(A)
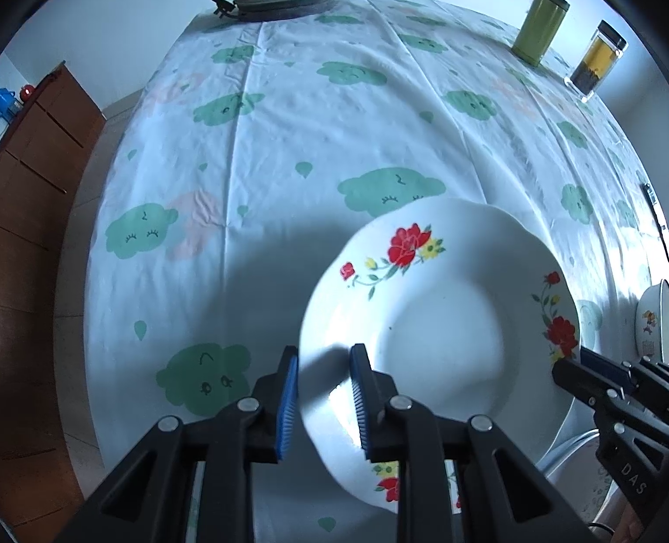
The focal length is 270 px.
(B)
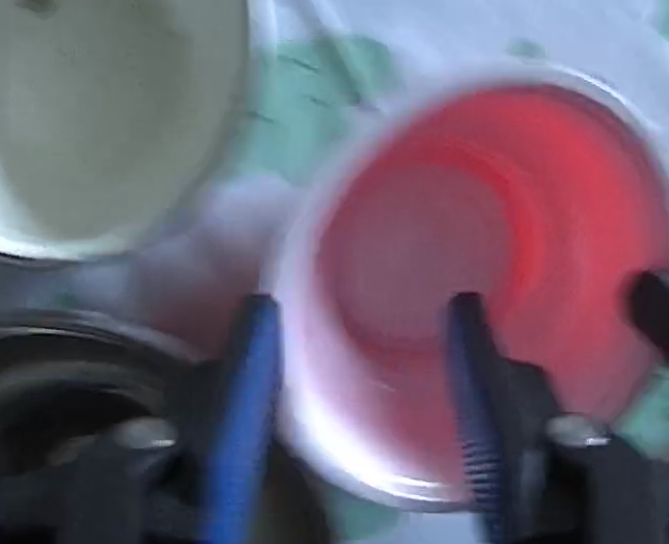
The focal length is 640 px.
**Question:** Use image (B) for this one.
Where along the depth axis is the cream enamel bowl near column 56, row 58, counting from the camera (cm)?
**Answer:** 17.6

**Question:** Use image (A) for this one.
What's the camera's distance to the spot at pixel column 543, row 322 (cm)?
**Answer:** 12.9

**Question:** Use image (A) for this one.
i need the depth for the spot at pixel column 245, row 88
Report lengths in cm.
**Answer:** 19.8

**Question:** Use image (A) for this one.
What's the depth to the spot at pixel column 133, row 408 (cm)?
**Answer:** 12.4

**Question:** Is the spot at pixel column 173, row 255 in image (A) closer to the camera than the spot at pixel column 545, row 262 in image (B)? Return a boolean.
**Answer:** true

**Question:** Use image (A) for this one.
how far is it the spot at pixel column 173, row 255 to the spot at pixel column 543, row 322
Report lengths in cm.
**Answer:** 24.4

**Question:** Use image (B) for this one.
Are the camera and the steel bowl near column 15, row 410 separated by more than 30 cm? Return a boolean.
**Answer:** false

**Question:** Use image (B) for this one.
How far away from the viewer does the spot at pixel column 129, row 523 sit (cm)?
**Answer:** 7.1

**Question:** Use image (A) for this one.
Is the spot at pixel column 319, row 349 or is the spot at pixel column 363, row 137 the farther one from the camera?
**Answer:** spot at pixel column 363, row 137

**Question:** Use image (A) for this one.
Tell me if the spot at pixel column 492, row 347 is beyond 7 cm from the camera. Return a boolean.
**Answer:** true

